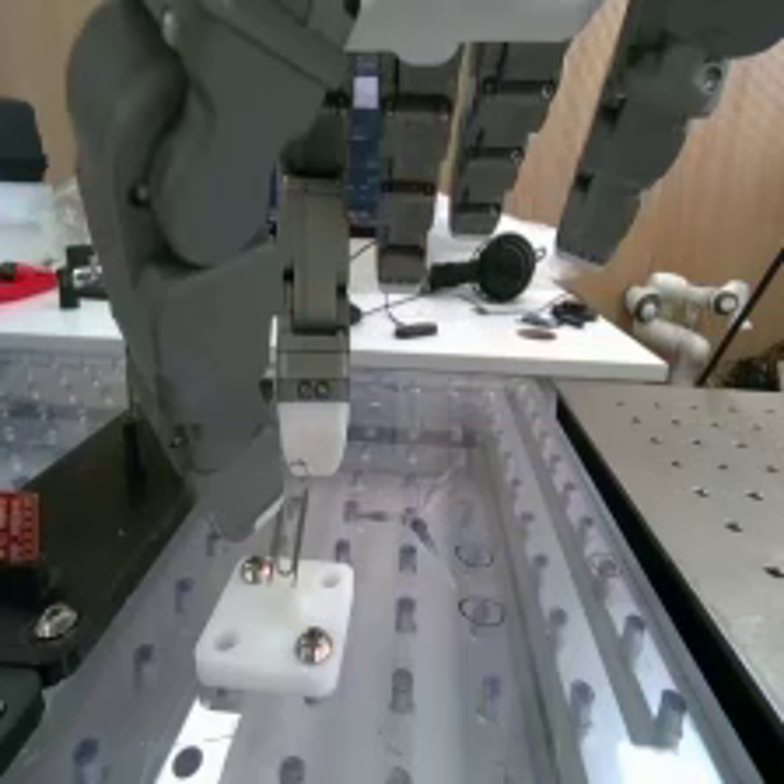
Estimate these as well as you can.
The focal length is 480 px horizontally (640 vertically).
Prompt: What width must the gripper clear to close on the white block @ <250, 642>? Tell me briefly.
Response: About 0.038 m across.

